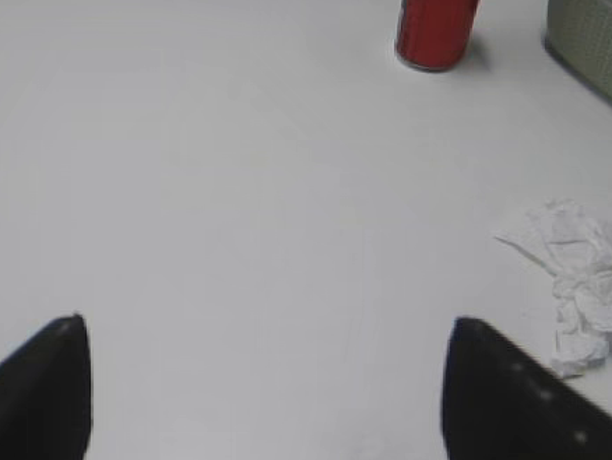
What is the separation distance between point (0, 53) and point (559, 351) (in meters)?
0.482

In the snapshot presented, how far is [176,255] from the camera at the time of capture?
43.0 cm

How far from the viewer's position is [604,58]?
516 mm

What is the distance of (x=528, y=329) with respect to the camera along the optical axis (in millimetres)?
406

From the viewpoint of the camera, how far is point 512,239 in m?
0.445

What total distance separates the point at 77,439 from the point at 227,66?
0.477 meters

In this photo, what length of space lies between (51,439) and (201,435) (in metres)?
0.269

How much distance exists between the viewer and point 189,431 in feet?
1.177

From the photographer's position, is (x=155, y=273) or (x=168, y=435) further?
(x=155, y=273)

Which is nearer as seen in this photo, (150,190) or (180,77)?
(150,190)

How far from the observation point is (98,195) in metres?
0.462

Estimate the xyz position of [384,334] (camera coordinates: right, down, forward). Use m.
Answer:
(0.044, 0.059, 0.400)

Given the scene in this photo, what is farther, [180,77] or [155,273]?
[180,77]

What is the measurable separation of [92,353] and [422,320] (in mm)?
188

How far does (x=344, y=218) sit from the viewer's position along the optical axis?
45.5 cm

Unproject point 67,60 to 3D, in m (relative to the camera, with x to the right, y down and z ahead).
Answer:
(-0.200, -0.142, 0.557)

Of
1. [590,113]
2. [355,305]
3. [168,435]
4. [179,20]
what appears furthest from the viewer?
[179,20]

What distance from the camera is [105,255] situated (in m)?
0.429

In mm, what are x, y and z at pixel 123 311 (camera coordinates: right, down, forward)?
(-107, 48, 402)

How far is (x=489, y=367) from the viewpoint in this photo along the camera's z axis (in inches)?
4.05

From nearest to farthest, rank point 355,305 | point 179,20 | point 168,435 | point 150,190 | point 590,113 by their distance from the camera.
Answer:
point 168,435 < point 355,305 < point 150,190 < point 590,113 < point 179,20

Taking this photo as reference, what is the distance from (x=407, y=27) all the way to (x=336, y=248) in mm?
210

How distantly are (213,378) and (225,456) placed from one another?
0.141 feet
